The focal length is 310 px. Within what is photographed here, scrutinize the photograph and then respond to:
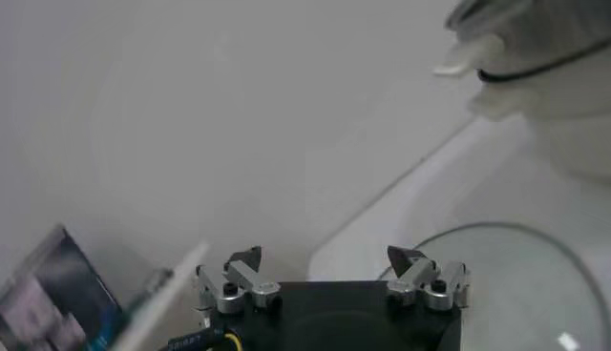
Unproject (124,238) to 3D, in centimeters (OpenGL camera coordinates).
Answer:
(-45.0, -14.8, -76.1)

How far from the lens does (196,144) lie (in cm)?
68.6

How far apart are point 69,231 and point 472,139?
0.932 m

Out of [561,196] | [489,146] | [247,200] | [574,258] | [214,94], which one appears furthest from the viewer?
[247,200]

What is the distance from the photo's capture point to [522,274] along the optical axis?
0.999ft

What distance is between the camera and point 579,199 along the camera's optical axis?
0.321 metres

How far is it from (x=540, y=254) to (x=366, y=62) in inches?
17.95

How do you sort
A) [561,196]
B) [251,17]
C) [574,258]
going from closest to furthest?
[574,258] < [561,196] < [251,17]

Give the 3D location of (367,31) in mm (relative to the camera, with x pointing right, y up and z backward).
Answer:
(114, 285, -608)

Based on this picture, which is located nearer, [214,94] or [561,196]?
[561,196]

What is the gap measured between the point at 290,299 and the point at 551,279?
258 millimetres

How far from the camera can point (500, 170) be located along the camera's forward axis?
17.94 inches

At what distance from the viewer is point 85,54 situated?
0.640m

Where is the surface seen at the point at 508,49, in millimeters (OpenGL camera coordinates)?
(175, 113, -272)

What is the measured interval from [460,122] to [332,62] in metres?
0.293

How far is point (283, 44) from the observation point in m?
0.621

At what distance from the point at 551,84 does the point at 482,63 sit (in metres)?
0.058

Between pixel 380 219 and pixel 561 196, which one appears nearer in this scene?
pixel 561 196

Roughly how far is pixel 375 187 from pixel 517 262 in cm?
39.1

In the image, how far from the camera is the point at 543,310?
266 mm

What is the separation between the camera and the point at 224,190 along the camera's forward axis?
0.714 metres

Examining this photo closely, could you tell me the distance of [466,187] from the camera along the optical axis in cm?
48.7

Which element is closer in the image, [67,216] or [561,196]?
[561,196]
